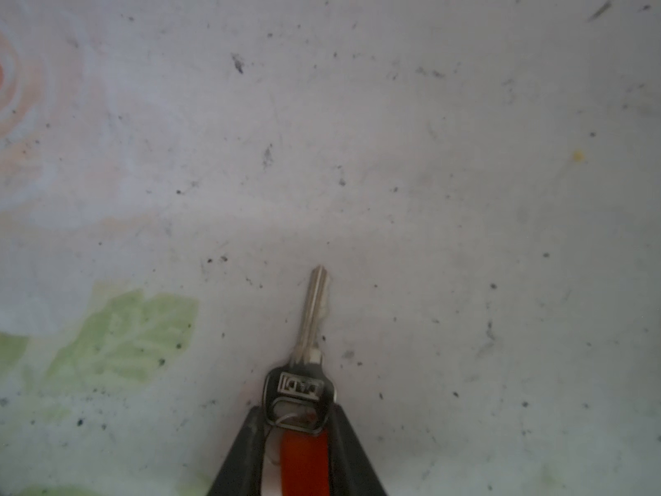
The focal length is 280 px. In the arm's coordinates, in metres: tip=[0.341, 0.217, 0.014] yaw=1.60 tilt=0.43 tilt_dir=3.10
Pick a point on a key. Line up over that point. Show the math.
Key: pixel (298, 397)
Going straight down, the gripper lands at: (291, 419)
Offset right in the image ≈ 0.002 m
Offset up in the image ≈ 0.007 m
Image right, in the arm's axes = (cos(yaw), sin(yaw)) = (cos(1.60), sin(1.60)) = (-0.029, 1.000)
Image up, in the arm's axes = (-sin(yaw), cos(yaw)) = (-1.000, -0.029)
Move = offset right × image right + offset up × image up = 0.002 × (-0.029, 1.000) + 0.007 × (-1.000, -0.029) = (-0.007, 0.002) m
Goal = tip + move = (0.341, 0.217) + (-0.007, 0.002) = (0.334, 0.219) m
Distance to move = √((-0.007)² + 0.002²) = 0.007 m
Lined up already (within 0.02 m)? 0.007 < 0.02, so yes
